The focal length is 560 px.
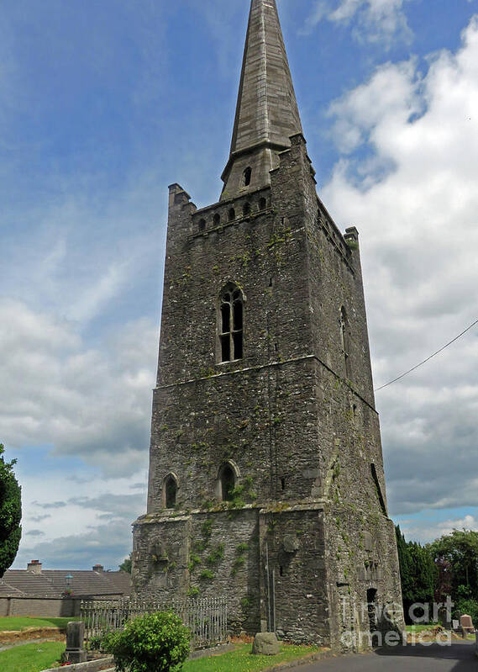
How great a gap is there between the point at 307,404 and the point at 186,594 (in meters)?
7.43

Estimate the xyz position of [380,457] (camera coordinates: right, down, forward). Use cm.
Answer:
(635, 545, 2511)

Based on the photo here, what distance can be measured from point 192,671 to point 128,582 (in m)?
39.9

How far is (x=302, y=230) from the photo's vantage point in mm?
21562

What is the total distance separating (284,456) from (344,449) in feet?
9.68

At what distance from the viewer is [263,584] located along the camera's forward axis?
56.3ft

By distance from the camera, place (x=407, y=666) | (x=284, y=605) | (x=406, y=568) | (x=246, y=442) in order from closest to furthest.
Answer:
(x=407, y=666), (x=284, y=605), (x=246, y=442), (x=406, y=568)

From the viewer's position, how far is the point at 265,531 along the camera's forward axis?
58.3 feet

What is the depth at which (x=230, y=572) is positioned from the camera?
18.1m

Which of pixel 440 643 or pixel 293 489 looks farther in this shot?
pixel 440 643

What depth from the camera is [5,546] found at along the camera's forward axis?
771 inches

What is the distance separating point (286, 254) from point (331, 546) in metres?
10.6

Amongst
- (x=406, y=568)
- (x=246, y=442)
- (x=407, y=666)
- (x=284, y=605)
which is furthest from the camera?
(x=406, y=568)

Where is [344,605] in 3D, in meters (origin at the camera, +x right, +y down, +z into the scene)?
(3.21, 8.14, 17.00)

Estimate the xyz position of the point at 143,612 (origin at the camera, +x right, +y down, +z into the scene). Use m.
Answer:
(-2.62, 7.58, 15.38)

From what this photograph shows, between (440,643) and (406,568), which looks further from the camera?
(406,568)

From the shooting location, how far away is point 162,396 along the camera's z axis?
22.2 m

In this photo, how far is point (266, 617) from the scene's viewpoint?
1672 cm

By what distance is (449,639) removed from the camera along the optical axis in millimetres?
23141

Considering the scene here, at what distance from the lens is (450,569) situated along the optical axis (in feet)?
169

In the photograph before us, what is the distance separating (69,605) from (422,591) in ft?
62.8

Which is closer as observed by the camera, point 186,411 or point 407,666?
point 407,666

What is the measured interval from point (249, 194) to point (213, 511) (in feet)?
42.2
